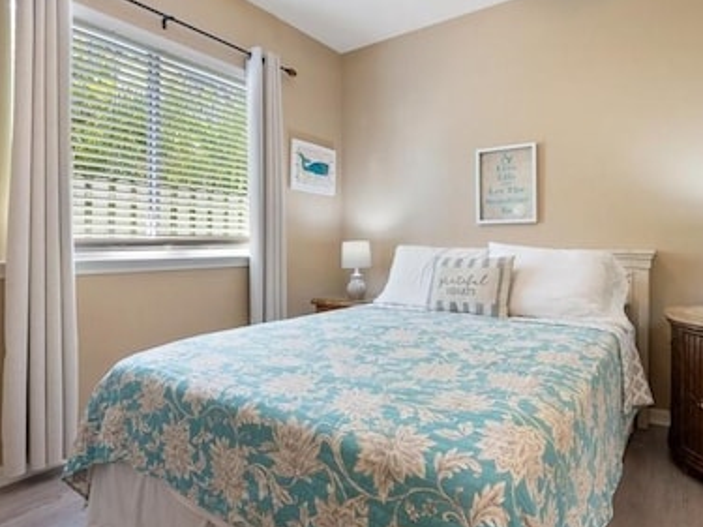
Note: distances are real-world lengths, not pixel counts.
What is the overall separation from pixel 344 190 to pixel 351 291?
0.95m

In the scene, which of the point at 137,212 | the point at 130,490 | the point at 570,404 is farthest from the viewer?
the point at 137,212

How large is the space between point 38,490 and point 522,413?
2217 mm

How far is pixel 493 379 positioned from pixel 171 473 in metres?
0.96

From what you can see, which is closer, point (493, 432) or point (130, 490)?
point (493, 432)

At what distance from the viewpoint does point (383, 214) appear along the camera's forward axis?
11.8 ft

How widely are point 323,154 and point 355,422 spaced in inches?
116

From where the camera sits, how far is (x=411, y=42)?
3335 mm

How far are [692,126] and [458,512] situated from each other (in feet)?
8.16

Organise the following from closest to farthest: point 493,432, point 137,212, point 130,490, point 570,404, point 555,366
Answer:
point 493,432 < point 570,404 < point 555,366 < point 130,490 < point 137,212

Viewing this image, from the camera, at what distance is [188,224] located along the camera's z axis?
2.99m

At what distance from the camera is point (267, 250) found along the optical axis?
315 cm

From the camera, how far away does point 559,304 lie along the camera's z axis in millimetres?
2083

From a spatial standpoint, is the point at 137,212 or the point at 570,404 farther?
the point at 137,212

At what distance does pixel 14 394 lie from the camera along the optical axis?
2.17m

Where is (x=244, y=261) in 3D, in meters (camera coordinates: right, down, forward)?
(-0.68, -0.02, 3.17)

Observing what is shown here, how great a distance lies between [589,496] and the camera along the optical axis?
1.16m

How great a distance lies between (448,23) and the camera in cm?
310

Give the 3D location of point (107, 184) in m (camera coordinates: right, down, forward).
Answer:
(-1.26, -0.43, 2.62)

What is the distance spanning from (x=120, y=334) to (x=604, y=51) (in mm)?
3244

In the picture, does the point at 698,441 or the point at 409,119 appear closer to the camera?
the point at 698,441

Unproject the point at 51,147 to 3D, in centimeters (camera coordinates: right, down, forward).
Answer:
(-130, -53, 224)

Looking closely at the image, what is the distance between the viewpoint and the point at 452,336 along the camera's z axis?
5.83 ft
